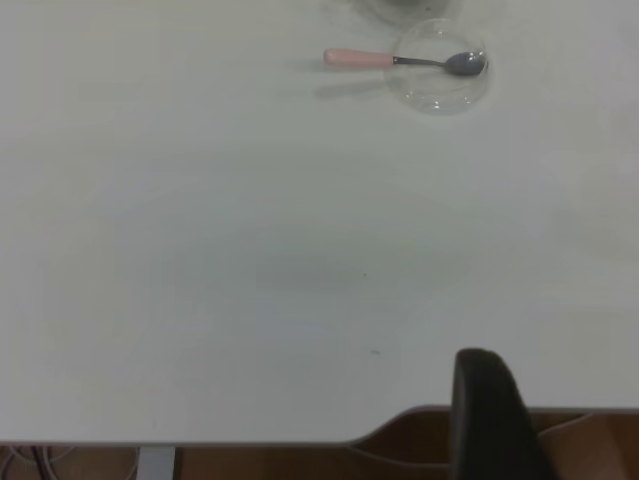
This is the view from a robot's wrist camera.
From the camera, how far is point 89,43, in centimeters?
57.9
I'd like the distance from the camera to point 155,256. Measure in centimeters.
50.1
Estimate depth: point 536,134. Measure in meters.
0.553
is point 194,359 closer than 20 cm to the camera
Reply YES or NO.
NO.
